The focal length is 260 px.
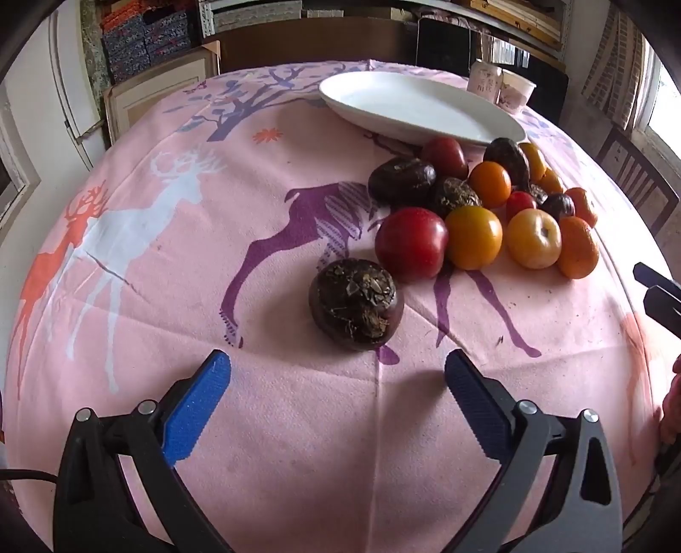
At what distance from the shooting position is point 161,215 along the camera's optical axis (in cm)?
16.9

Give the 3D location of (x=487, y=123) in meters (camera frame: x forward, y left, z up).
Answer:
(0.268, -0.206, 0.215)

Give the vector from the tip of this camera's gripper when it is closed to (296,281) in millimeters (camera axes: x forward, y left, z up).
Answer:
(10, 22, 34)

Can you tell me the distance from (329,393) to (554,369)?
0.429 feet

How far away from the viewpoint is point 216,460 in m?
0.087

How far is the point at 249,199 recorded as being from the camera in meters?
0.179

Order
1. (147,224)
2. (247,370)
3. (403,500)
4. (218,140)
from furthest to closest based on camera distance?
(218,140) > (147,224) > (247,370) > (403,500)

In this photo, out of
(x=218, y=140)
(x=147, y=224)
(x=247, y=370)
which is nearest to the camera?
(x=247, y=370)

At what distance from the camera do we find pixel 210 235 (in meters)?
0.159

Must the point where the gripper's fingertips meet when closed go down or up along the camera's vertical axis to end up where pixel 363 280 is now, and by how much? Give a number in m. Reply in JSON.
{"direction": "up", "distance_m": 0.035}

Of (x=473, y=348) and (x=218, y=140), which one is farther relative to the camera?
(x=218, y=140)

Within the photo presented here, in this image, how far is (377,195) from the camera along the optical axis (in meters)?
0.171

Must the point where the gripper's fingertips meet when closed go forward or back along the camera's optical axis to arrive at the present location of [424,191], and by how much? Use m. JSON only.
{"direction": "forward", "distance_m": 0.028}

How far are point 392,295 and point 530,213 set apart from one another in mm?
118

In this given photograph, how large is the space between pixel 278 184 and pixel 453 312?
0.151m

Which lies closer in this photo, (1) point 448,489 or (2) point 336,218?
(1) point 448,489

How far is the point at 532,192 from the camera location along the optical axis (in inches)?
6.60

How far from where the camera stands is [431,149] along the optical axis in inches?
6.66

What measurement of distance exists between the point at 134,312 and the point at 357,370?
0.136 meters

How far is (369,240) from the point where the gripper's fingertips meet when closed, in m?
0.068

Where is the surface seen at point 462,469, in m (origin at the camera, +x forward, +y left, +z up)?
(0.085, -0.057, -0.086)

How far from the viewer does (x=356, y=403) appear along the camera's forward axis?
0.105m

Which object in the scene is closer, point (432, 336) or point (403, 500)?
point (403, 500)

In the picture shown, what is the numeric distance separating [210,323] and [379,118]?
0.195m

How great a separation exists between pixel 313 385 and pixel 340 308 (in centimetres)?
3.7

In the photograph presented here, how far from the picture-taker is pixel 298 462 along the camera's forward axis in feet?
0.295

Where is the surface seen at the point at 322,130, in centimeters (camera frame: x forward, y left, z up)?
(23.8, 1.5, 15.4)
